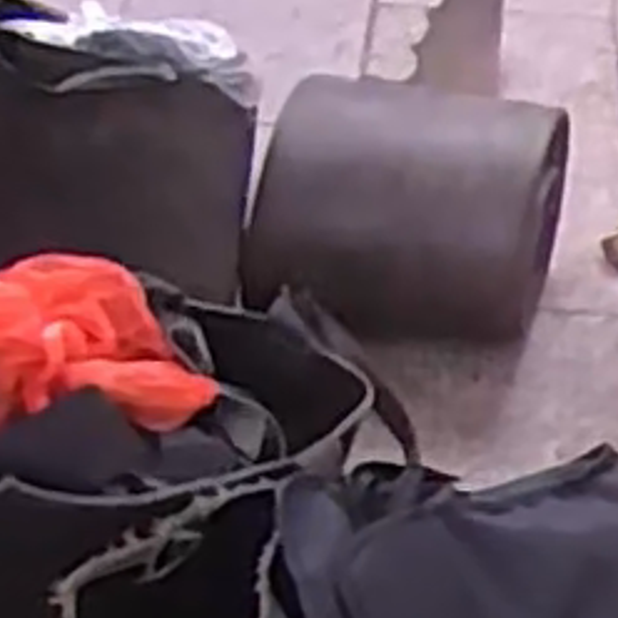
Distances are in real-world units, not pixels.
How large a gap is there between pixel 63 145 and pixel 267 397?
30.1 cm

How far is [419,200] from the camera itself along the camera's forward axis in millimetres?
1280

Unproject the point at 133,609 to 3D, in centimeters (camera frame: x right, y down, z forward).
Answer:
(-12.7, 21.7, 110.5)

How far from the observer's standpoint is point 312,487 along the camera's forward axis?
86.4cm

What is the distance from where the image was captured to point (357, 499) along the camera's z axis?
866mm

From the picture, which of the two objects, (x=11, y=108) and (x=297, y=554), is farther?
(x=11, y=108)

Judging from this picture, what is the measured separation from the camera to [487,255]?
1.259m

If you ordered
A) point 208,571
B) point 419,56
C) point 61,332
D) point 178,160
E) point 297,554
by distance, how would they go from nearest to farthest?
1. point 297,554
2. point 61,332
3. point 208,571
4. point 178,160
5. point 419,56

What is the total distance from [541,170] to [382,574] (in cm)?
52.6

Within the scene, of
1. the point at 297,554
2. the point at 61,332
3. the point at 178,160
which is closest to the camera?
the point at 297,554

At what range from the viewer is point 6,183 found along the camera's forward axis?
1.224 m

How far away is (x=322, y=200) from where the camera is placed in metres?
1.298

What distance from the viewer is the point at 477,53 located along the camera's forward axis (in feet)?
5.817

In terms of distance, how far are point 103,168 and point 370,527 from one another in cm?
45.9

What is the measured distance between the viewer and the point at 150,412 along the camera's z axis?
0.982m

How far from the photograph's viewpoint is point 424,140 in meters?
1.317

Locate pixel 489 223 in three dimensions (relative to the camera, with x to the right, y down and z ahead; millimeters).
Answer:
(149, -71, 1256)

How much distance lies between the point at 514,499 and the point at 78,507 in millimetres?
253

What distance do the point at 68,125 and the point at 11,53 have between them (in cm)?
6.6

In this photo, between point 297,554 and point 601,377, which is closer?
point 297,554

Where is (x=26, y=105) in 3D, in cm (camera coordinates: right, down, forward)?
(-21.1, -15.2, 116.9)

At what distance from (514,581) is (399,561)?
0.226 ft

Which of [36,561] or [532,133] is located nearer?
[36,561]
